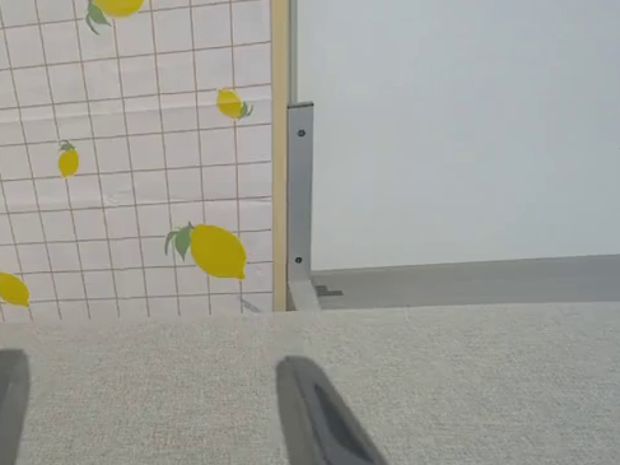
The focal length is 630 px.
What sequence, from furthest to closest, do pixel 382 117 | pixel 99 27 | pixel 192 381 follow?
pixel 382 117 > pixel 99 27 > pixel 192 381

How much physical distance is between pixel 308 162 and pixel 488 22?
31.6 cm

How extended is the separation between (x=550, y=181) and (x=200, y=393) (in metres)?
0.95

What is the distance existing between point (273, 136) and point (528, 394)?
590 millimetres

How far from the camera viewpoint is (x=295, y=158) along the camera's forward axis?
3.508 feet

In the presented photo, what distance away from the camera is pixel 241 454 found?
29.4cm

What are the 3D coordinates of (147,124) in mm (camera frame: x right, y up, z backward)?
(-218, 151, -858)

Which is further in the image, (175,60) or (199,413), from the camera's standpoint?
(175,60)

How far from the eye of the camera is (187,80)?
845 millimetres

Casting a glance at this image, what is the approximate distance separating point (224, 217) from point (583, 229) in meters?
0.63

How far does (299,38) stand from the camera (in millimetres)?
1022

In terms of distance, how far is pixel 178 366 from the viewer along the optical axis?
0.37 meters

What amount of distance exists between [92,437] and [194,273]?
655mm

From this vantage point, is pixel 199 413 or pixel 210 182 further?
pixel 210 182

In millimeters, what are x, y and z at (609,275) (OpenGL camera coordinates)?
(496, -81, -1241)

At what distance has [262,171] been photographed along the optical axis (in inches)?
35.46

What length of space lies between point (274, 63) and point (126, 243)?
1.065ft

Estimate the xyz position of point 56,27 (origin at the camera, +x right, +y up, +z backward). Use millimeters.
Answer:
(-323, 272, -797)

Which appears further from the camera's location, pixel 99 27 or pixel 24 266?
pixel 24 266

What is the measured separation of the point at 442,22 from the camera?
3.442ft

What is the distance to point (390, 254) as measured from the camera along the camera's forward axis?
1.18 meters

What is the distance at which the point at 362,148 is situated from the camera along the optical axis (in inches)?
43.52

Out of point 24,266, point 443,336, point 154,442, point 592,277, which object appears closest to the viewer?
point 154,442
